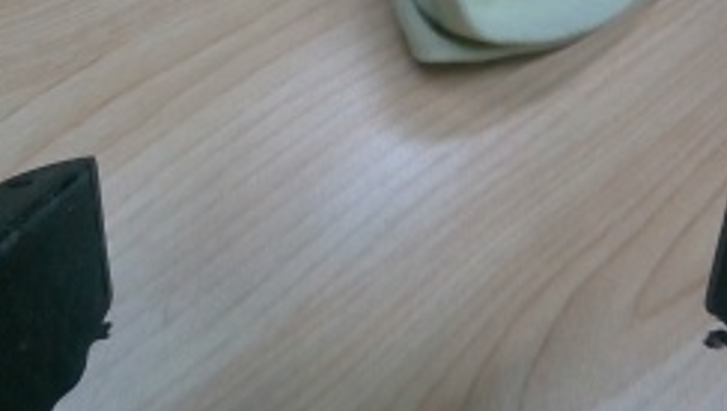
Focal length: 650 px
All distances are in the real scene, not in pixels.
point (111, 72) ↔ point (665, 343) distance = 15 centimetres
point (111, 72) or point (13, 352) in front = Point (13, 352)
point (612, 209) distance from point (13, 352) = 14 centimetres
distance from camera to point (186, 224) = 15 centimetres
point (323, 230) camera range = 15 centimetres
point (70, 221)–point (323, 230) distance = 8 centimetres
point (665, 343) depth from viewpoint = 15 centimetres
